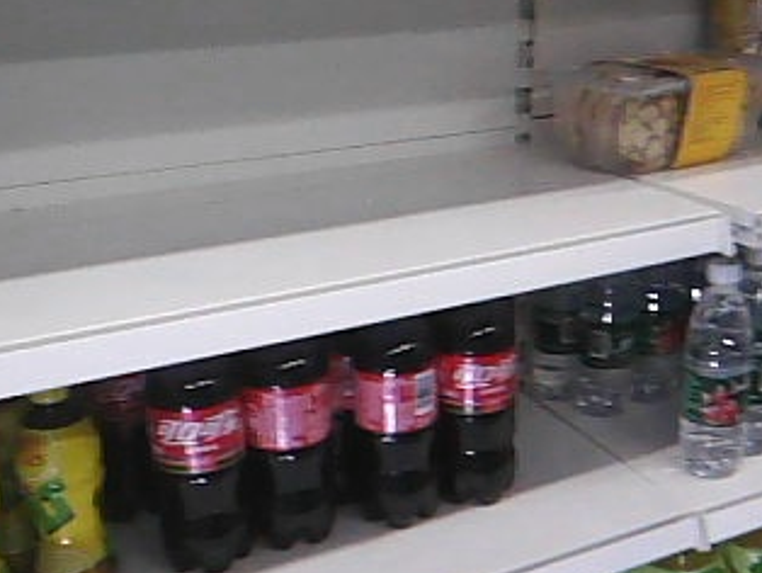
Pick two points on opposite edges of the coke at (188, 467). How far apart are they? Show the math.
Actual size ≈ 7.1 cm
Endpoints: (155, 471), (242, 462)
Apparent size = √((242 − 155)² + (471 − 462)²) = 87 px
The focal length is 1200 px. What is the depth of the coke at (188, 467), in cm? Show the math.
Depth = focal length × actual size / apparent size = 1200 × 7.1 / 87 = 97.9 cm
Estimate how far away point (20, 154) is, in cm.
104.7
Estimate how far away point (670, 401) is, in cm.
137.4
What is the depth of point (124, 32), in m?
1.058
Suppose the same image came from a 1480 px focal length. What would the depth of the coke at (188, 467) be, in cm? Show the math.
Depth = focal length × actual size / apparent size = 1480 × 7.1 / 87 = 120.8 cm
